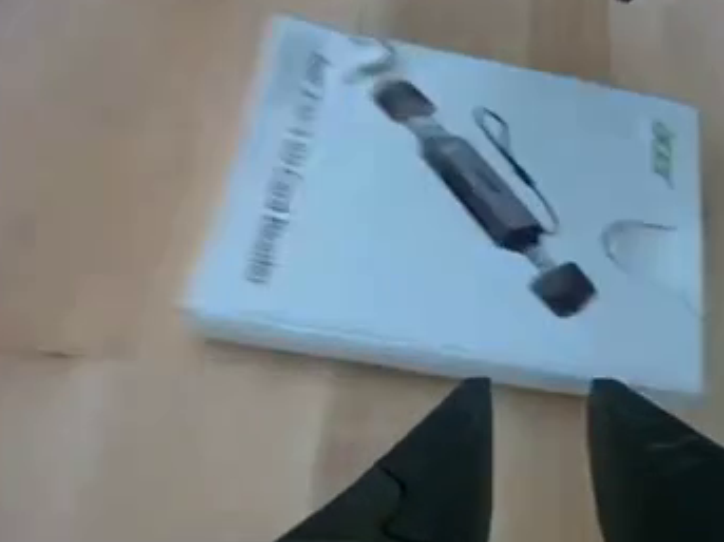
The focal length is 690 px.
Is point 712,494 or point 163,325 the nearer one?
point 712,494

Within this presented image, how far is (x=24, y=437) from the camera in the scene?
0.515 ft

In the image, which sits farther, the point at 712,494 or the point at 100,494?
the point at 100,494

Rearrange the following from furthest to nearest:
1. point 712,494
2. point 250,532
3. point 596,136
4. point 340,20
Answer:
point 340,20 > point 596,136 > point 250,532 > point 712,494

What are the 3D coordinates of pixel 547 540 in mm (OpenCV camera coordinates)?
(42, 62, 151)

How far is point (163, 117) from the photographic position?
0.19 m

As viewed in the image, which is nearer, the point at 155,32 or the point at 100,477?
the point at 100,477

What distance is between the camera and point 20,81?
0.627 ft

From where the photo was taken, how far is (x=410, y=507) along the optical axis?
0.213 ft

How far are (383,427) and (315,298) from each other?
0.03 m

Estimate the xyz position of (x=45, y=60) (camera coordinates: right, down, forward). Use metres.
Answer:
(-0.080, -0.054, 0.194)

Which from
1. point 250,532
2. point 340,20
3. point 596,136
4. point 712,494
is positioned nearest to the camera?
point 712,494

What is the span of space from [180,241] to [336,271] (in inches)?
1.68

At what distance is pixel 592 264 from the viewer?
6.33 inches

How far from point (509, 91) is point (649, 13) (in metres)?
0.08

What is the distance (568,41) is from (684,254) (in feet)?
0.27

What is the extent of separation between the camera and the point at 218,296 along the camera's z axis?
0.513 feet

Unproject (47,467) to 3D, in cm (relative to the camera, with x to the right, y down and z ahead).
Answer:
(-6.5, 4.1, 15.5)

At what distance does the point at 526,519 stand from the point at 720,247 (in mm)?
96

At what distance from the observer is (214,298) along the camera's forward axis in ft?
0.51

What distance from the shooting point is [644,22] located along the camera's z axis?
0.705 feet

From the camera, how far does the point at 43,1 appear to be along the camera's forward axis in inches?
7.94

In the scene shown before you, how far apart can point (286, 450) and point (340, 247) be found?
47 mm
